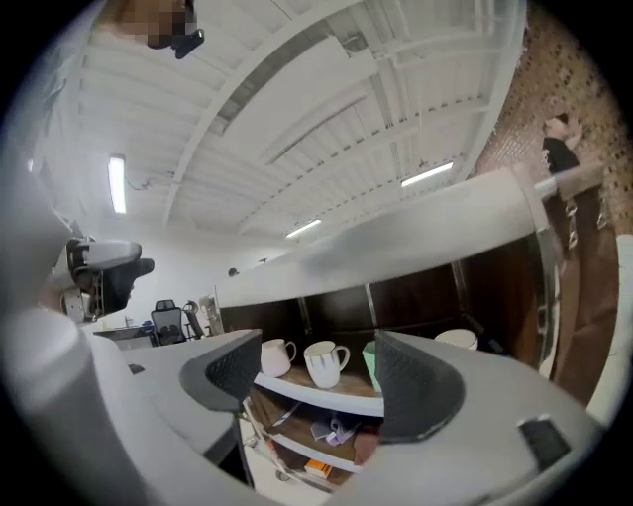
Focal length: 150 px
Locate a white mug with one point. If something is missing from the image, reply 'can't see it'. (x=324, y=364)
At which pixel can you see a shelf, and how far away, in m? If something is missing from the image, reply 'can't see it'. (x=326, y=387), 0.27 m
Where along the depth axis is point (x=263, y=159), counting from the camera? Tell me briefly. Its depth is about 1.71 m.
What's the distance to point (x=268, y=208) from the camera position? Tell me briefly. Approximately 3.19 m.
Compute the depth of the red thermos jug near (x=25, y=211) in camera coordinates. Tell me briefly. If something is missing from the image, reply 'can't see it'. can't see it
